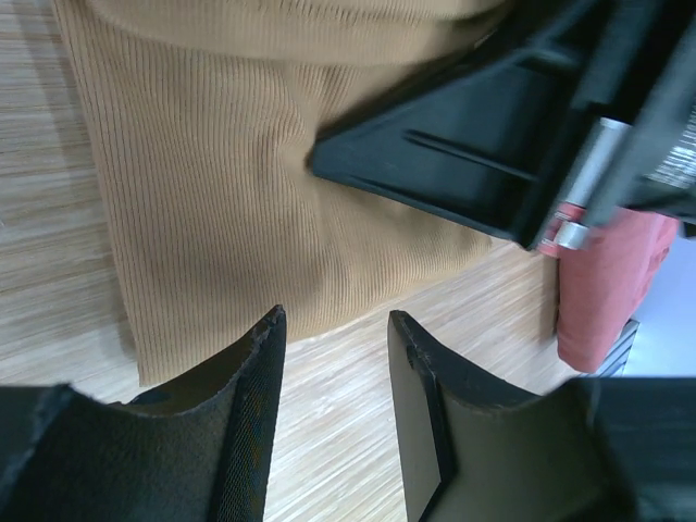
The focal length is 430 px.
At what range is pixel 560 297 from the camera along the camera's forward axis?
1.259ft

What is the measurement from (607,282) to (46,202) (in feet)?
1.187

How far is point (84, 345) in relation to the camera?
0.143 m

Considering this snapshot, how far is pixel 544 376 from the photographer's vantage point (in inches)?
17.89

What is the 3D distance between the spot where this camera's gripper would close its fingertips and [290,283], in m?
0.029

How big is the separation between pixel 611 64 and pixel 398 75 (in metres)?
0.073

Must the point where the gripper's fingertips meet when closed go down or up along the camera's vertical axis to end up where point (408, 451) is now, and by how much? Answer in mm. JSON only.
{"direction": "down", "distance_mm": 27}

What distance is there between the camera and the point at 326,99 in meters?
0.159

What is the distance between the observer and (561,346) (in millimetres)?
409

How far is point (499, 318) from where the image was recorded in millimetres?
336

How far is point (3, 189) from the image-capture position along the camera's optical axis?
11.5 centimetres

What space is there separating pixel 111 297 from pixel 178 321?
2.3 centimetres

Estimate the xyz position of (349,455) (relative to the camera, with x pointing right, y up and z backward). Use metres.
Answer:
(0.000, -0.120, -0.267)

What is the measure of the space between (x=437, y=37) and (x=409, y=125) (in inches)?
1.47

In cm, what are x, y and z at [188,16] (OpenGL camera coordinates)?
(-4.5, 6.9, -11.9)

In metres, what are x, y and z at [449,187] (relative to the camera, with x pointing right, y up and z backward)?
(0.038, 0.028, -0.160)

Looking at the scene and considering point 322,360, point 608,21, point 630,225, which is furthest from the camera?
point 630,225

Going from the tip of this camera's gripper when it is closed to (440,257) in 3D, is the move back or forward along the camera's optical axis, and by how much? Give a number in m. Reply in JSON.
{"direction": "forward", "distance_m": 0.055}

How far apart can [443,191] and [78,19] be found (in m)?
0.124

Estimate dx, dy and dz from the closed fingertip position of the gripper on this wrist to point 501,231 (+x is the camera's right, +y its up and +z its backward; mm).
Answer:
(60, 30, -9)

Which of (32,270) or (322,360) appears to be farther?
(322,360)

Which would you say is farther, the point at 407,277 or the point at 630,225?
the point at 630,225

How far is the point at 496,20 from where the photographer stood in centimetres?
16.0

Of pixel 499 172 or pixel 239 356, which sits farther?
pixel 499 172

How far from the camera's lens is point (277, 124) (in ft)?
0.483

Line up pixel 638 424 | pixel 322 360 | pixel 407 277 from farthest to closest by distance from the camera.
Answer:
1. pixel 322 360
2. pixel 407 277
3. pixel 638 424

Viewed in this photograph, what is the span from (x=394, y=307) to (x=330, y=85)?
131mm
